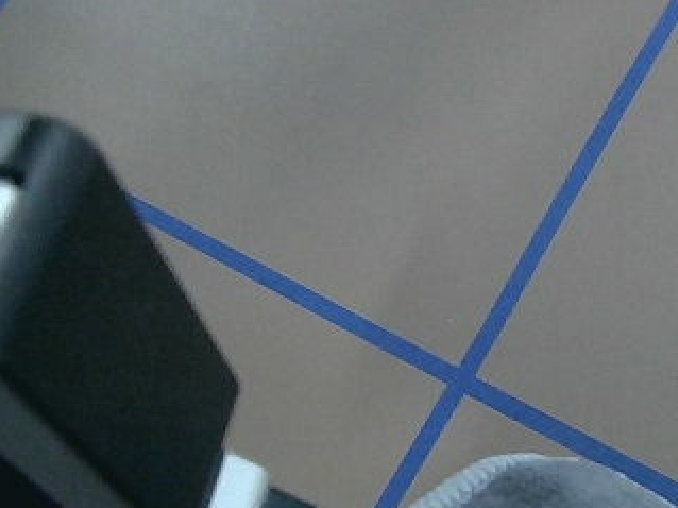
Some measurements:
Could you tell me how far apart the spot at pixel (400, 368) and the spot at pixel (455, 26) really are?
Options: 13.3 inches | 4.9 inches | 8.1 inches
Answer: 8.1 inches
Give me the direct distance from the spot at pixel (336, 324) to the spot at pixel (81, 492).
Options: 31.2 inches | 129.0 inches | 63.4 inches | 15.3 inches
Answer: 15.3 inches
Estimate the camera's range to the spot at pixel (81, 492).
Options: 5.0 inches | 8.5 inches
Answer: 5.0 inches
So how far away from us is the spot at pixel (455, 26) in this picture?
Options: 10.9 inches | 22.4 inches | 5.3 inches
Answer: 22.4 inches
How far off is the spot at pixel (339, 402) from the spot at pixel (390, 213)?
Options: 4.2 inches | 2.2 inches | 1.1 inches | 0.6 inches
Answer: 4.2 inches
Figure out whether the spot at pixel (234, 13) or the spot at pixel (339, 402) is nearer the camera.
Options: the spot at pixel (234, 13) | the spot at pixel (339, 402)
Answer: the spot at pixel (339, 402)
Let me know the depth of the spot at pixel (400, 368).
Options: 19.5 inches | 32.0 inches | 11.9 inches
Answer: 19.5 inches
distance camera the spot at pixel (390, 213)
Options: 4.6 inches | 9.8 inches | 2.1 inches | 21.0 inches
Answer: 21.0 inches
